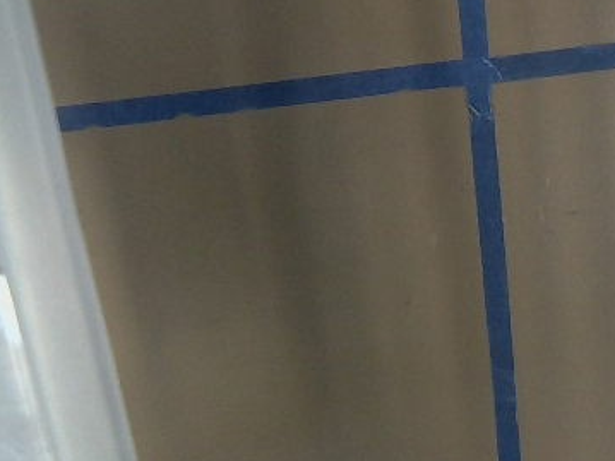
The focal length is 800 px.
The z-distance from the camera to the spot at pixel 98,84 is 0.316 meters.
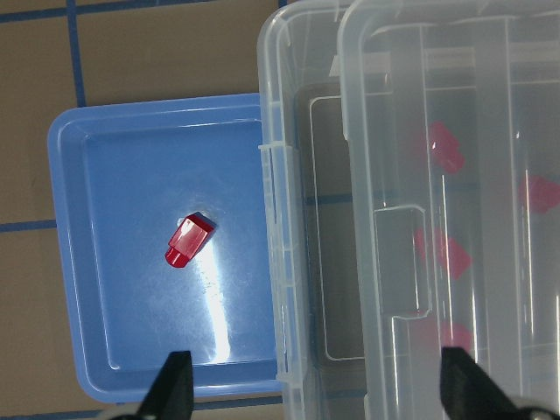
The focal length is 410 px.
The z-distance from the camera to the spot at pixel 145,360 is 0.487 meters.
